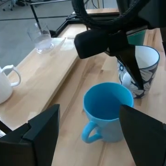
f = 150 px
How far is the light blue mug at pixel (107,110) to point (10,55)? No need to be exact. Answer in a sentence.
The segment joining the light blue mug at pixel (107,110) and point (10,55) has a length of 254 centimetres.
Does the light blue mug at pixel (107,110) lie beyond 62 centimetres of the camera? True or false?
false
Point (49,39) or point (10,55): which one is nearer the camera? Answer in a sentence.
Of point (49,39) and point (10,55), the shallower in depth is point (49,39).
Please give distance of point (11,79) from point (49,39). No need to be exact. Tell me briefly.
Between point (11,79) and point (49,39), the distance is 19 centimetres.
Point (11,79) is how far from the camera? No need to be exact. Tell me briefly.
The camera is separated from point (11,79) by 45 centimetres.
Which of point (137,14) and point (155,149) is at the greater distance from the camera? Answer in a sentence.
Of the two, point (137,14) and point (155,149), the farther is point (137,14).
